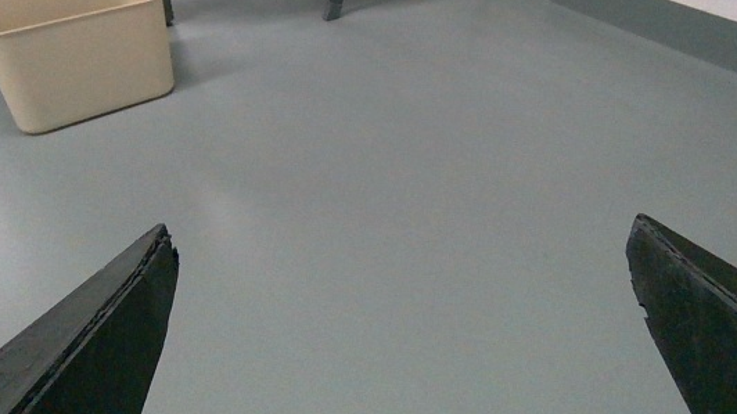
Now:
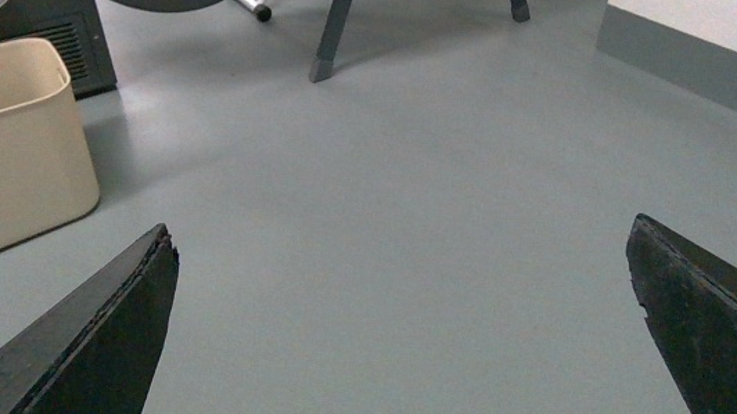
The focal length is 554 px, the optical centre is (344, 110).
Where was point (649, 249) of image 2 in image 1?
on the gripper
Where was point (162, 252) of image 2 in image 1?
on the gripper
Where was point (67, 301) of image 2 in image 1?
on the gripper
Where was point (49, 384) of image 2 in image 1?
on the gripper
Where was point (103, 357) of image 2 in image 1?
on the gripper
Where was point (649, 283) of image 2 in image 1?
on the gripper
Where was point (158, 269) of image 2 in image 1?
on the gripper
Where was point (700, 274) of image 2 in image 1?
on the gripper
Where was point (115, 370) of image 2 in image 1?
on the gripper
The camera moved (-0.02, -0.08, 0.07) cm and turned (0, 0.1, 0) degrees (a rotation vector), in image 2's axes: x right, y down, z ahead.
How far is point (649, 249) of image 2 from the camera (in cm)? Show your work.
In image 1: it moves with the camera, so can't triangulate
Estimated depth ~ 9.3 cm
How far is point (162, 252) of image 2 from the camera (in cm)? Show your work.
In image 1: it moves with the camera, so can't triangulate
Estimated depth ~ 9.5 cm
